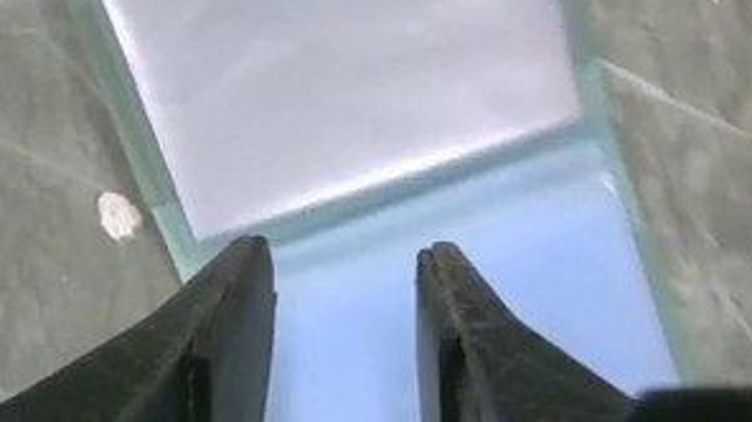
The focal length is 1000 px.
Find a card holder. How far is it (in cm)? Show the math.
Position in the image: (346, 64)
Edges: (144, 193), (586, 26)
Apparent span = √((586 - 144)² + (193 - 26)²) = 472 px
Actual span ≈ 10.6 cm
Distance from the camera = focal length × actual span / apparent span = 1000 × 10.6 / 472 = 22.5 cm
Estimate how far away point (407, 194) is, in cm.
22.0
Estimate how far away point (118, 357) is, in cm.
9.4
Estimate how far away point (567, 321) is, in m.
0.222
